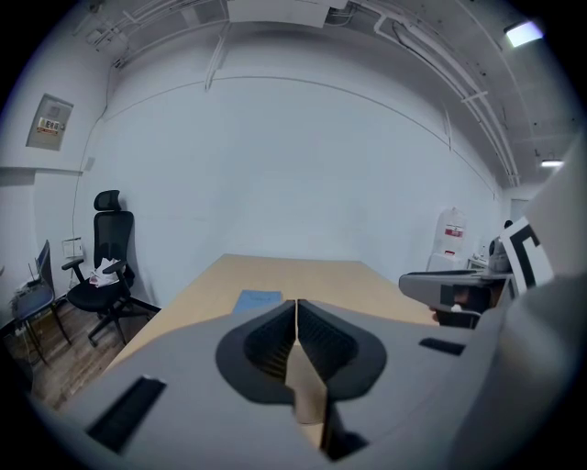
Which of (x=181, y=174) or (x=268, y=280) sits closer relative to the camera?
(x=268, y=280)

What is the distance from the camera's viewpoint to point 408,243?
1004mm

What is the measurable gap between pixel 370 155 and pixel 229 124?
97.4 centimetres

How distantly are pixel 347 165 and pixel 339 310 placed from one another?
3.140 feet

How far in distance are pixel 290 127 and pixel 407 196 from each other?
3.413 feet

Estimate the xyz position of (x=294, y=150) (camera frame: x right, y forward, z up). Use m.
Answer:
(0.005, 0.781, 0.526)

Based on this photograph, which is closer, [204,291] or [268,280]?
[204,291]

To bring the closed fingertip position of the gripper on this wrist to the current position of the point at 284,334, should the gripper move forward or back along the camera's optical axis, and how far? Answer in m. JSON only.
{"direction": "back", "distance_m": 0.023}

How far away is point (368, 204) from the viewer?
89.0 centimetres

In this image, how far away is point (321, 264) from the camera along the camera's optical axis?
2.739 feet

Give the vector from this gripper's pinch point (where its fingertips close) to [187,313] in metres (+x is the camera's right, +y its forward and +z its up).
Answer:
(-0.309, 0.194, -0.169)

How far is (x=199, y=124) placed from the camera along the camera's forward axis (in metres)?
0.680

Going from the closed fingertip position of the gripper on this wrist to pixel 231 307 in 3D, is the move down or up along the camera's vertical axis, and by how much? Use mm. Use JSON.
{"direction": "down", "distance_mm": 169}

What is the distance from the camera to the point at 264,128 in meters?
0.738

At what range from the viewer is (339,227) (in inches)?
35.14

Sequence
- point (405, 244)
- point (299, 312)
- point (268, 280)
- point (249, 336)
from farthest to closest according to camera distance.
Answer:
point (405, 244) > point (268, 280) > point (299, 312) > point (249, 336)

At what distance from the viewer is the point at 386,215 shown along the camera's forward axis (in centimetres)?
92.4

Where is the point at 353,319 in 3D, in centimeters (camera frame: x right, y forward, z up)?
(3.6, 7.3, -5.2)

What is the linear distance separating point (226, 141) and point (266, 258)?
789mm

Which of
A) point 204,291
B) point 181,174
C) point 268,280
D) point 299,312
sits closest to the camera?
point 299,312

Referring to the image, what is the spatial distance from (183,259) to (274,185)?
80.8cm

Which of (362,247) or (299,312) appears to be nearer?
(299,312)

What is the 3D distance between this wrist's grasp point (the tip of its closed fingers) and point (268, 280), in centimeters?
50.9

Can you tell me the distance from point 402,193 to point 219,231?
4.497 feet

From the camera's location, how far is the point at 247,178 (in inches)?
30.82

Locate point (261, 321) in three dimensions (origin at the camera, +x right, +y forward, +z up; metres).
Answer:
(-0.018, 0.071, -0.050)

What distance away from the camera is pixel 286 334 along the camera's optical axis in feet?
0.291
